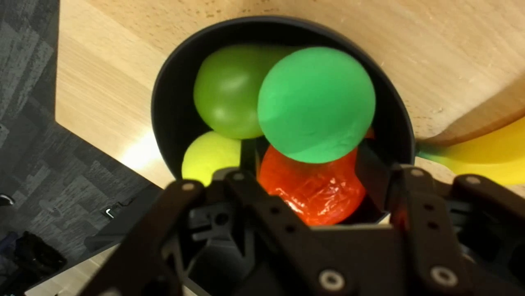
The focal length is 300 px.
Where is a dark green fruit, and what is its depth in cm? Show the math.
Position in the image: (229, 94)
Edges: (217, 131), (257, 44)
Size in the image = sqrt((257 - 217)^2 + (131 - 44)^2) = 96 px
Real size ≈ 5.8 cm
Depth = focal length * real size / size in the image = 300 * 5.8 / 96 = 18.1 cm
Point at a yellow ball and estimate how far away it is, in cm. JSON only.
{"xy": [209, 158], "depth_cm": 19.4}
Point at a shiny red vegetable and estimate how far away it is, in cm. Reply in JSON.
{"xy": [311, 187], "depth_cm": 19.1}
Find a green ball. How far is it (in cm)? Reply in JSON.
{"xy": [315, 103], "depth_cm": 14.1}
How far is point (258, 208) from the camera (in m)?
0.093
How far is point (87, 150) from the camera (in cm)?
180.1
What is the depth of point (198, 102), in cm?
18.5
